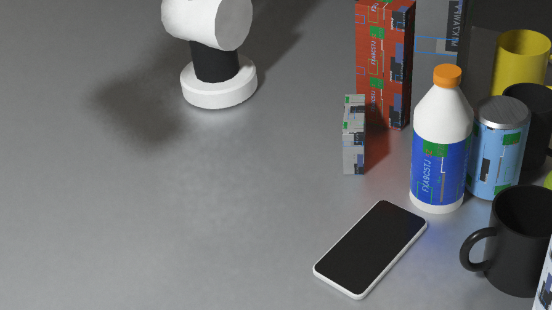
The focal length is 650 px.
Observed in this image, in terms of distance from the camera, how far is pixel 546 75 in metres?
1.021

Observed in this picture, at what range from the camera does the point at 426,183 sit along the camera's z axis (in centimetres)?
79.0

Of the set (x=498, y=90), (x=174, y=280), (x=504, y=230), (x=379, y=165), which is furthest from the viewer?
(x=498, y=90)

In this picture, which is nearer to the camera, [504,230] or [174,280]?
[504,230]

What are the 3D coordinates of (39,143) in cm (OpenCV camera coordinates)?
(-36.6, -1.8, 100.5)

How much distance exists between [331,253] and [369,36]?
0.300 metres

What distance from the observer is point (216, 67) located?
39.73 inches

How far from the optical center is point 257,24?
1.233 meters

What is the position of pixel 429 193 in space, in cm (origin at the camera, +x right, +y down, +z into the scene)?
(18.8, 4.7, 79.7)

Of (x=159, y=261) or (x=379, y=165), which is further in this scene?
(x=379, y=165)

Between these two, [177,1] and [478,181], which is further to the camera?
[177,1]

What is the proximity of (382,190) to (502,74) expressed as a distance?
10.18 inches

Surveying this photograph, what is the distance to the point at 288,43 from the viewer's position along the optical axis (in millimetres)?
1169

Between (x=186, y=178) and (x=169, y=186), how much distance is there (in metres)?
0.027

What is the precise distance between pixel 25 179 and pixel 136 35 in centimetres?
41.1

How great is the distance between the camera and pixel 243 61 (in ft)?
3.502

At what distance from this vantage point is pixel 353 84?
3.444ft

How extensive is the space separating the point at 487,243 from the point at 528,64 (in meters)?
0.318

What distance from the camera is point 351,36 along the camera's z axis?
1166 millimetres

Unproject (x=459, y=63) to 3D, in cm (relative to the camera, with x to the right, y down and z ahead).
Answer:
(25.5, -12.7, 90.4)

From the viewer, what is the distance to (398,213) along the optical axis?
0.810m

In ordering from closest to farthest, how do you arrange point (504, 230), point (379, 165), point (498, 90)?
point (504, 230) < point (379, 165) < point (498, 90)

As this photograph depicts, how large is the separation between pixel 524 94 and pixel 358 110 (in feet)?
0.718
